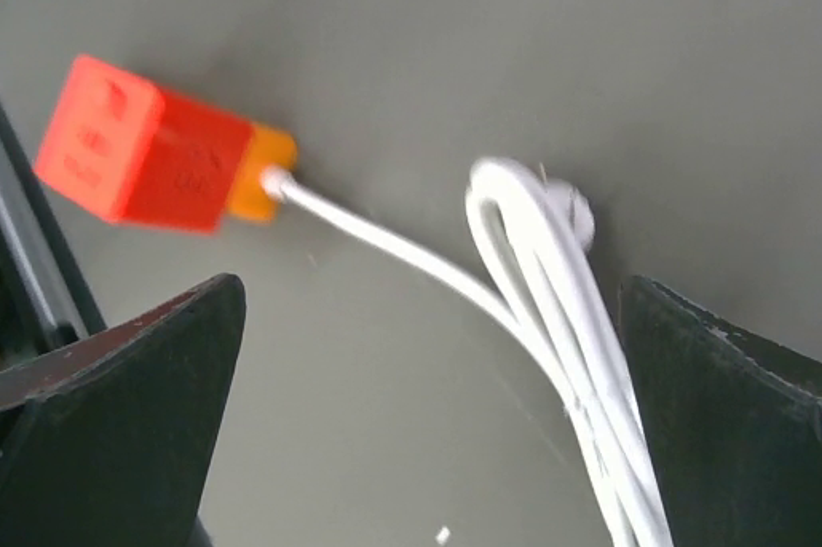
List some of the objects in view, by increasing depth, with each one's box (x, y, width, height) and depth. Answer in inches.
1. white plastic object: [544, 179, 51, 71], 9.5 in
2. orange box: [35, 56, 219, 177], 10.2 in

